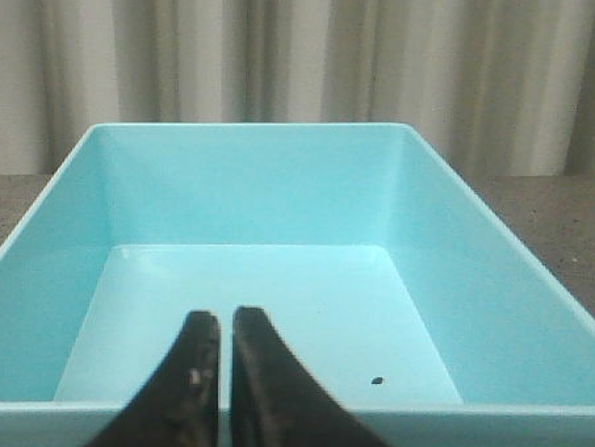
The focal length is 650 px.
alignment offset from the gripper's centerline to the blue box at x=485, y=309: right: 13cm, down: 9cm
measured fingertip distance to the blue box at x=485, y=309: 24cm
